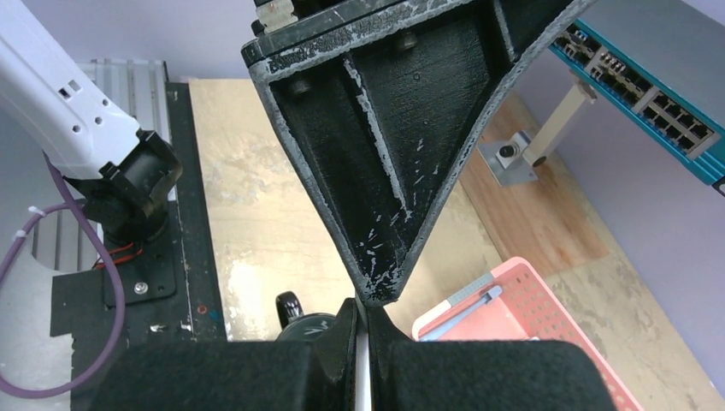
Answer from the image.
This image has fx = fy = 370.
From the lens, pixel (175, 384) is about 3.1 centimeters away.
From the lens, pixel (209, 214) is about 49.6 centimeters away.
The estimated distance from pixel (599, 149) to pixel (218, 323) is 73.2 centimeters.
